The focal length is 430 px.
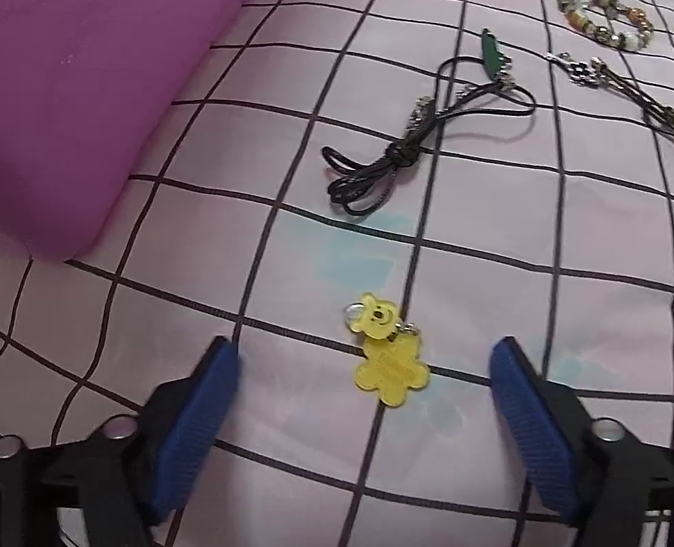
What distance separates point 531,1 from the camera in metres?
0.189

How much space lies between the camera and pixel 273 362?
0.378ft

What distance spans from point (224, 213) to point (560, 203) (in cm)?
11.3

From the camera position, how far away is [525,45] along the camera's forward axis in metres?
0.169

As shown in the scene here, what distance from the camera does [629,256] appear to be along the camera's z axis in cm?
11.8

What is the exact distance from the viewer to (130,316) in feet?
0.401

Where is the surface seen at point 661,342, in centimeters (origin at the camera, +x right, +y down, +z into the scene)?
(10.2, 2.5, 10.5)

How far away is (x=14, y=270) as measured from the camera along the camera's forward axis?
0.133 m

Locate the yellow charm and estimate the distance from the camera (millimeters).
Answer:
[389,360], 113 millimeters

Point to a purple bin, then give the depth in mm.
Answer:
(39, 0), 71 mm

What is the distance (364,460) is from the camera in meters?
0.103

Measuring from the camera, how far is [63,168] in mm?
107

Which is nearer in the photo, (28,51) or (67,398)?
(28,51)

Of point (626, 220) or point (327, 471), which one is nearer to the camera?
point (327, 471)

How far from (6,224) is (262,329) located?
0.086 meters

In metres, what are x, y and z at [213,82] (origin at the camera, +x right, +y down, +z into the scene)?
(-0.053, -0.079, 0.161)

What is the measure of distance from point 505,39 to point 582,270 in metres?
0.125

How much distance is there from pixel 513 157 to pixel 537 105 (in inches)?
1.34
